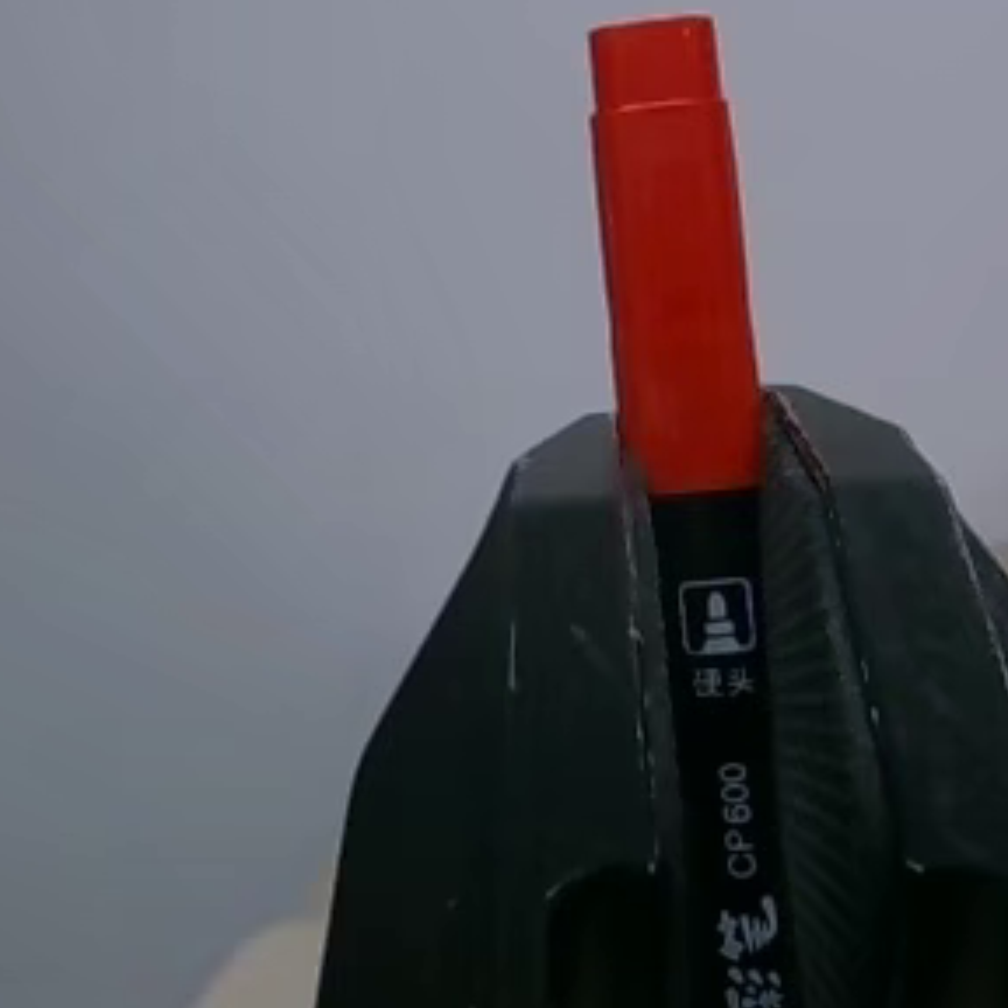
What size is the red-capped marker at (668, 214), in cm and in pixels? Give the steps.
True size ≈ 3.4 cm
Edges: (648, 24), (699, 490)
Size in the image = sqrt((699 - 648)^2 + (490 - 24)^2) = 469 px
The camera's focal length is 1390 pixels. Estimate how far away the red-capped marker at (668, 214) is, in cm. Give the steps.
Distance from the camera = focal length * true size / size in the image = 1390 * 3.4 / 469 = 10.1 cm
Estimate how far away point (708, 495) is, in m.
0.090
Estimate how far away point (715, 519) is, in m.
0.089
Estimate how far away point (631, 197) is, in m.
0.096
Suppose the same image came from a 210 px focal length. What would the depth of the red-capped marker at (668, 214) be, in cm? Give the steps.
Distance from the camera = focal length * true size / size in the image = 210 * 3.4 / 469 = 1.5 cm
